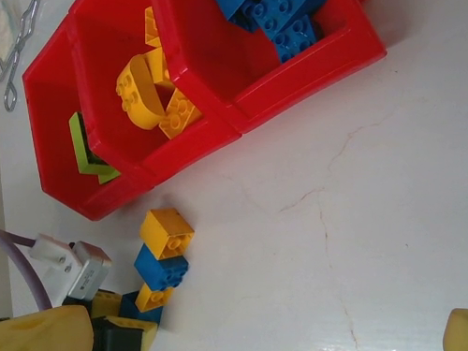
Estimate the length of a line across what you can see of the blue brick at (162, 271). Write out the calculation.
Actual span: about 5.0 cm
Edge pixels: (134, 263), (182, 278)
Span in pixels = sqrt((182 - 134)^2 + (278 - 263)^2) = 50 px
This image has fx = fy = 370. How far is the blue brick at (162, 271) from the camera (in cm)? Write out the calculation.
Depth = focal length * actual span / span in pixels = 370 * 5.0 / 50 = 37.0 cm
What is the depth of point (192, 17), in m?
0.268
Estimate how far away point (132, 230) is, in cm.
42.8
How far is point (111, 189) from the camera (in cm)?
37.7
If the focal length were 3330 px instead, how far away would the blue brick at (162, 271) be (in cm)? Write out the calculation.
Depth = focal length * actual span / span in pixels = 3330 * 5.0 / 50 = 333.0 cm
